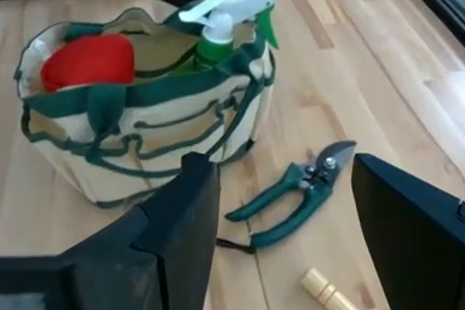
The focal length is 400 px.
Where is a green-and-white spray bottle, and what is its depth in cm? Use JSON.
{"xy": [241, 3], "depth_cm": 30.2}
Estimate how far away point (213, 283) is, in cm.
32.8
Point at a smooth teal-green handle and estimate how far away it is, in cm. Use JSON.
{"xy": [287, 184], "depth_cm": 38.0}
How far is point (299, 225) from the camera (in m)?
0.359
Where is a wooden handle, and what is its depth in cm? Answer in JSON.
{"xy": [316, 285], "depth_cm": 32.1}
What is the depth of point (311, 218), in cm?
37.1
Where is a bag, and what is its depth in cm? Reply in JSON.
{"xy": [115, 132], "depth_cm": 27.5}
